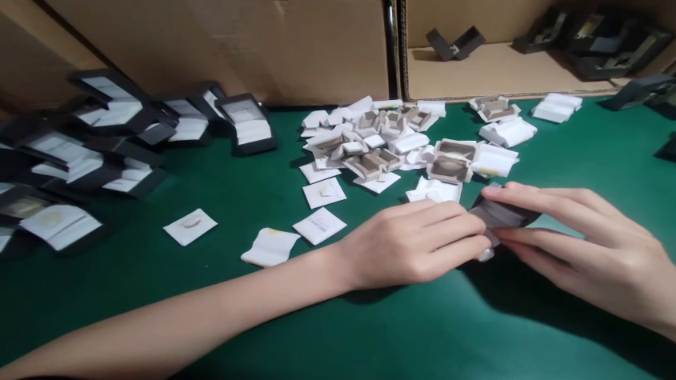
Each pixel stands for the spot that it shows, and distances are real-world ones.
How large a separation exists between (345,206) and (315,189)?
4.5 centimetres

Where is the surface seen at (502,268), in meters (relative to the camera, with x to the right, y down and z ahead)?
(0.138, 0.088, 0.192)

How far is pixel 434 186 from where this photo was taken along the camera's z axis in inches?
10.43

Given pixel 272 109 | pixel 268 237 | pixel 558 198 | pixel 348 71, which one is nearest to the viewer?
pixel 558 198

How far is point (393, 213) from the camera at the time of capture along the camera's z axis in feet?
0.600

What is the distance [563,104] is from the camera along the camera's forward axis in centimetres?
29.3

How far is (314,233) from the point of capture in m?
0.255

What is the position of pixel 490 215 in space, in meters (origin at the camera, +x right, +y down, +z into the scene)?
(0.133, 0.029, 0.201)

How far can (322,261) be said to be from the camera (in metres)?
0.196

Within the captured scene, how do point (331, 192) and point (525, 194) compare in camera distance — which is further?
point (331, 192)

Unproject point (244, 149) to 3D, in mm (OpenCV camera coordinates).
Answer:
(-114, -68, 345)

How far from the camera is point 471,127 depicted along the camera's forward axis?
0.316m

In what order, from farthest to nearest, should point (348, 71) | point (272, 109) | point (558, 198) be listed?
1. point (272, 109)
2. point (348, 71)
3. point (558, 198)

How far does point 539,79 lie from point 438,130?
127.0cm

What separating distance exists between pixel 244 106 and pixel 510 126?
334 mm

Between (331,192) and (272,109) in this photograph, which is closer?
(331,192)

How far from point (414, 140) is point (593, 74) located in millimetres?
323

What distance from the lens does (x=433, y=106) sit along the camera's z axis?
1.146 ft

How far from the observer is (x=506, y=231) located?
6.82 inches

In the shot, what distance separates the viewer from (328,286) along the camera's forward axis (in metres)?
0.190

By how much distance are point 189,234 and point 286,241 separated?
0.349 feet

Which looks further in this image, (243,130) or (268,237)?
(243,130)

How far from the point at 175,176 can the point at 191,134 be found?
8.0 centimetres
